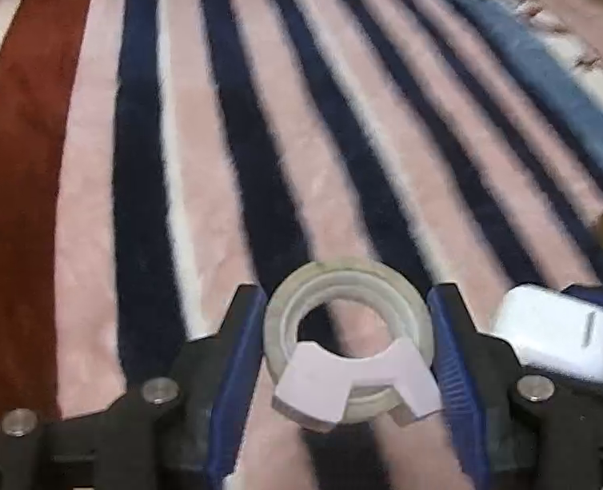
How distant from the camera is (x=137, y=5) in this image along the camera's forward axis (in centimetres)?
38.5

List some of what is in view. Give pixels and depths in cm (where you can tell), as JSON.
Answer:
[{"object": "striped blanket", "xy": [29, 189], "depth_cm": 25.2}, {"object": "tape roll", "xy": [347, 348]}, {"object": "white earbud case", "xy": [557, 332], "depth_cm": 16.9}]

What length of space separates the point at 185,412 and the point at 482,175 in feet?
0.949

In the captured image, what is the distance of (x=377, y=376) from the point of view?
107mm

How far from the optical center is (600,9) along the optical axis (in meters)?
0.458

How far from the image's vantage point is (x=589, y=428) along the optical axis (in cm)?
6.6

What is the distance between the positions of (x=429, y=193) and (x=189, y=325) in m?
0.169

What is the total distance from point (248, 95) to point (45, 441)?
295 millimetres

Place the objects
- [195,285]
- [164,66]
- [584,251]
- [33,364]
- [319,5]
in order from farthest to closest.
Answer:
[319,5], [164,66], [584,251], [195,285], [33,364]

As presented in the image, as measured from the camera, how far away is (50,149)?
27.2cm

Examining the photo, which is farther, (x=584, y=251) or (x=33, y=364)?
(x=584, y=251)

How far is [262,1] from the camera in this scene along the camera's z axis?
420 millimetres

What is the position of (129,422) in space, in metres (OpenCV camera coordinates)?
(-0.029, 0.030, 0.075)

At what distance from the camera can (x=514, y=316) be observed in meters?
0.179

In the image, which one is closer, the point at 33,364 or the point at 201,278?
the point at 33,364

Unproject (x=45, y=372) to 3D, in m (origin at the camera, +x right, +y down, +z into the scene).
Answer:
(-0.117, 0.061, 0.197)

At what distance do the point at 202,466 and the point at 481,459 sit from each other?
0.044 meters

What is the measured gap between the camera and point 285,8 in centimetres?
41.8
